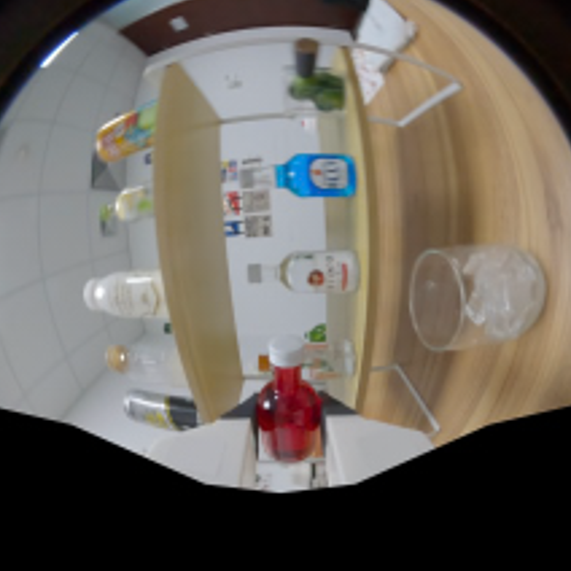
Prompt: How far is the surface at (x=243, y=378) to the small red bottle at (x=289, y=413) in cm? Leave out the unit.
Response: 35.8

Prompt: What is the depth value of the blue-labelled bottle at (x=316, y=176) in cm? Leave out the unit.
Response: 17.2

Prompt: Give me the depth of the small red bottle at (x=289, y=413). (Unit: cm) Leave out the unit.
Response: 10.1

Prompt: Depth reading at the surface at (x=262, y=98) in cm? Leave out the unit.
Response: 161.9

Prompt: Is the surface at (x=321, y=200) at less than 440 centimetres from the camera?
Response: Yes.

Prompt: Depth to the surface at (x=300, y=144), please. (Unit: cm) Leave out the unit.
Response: 174.6

